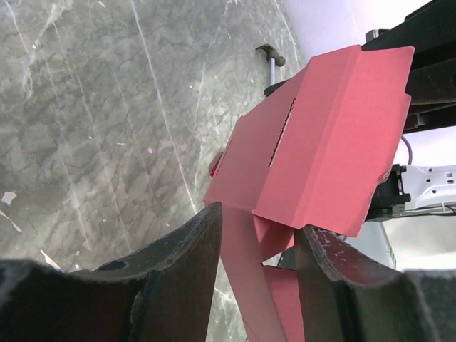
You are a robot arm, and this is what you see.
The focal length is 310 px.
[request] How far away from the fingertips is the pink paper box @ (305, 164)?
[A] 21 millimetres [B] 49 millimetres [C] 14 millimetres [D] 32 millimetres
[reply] [D] 32 millimetres
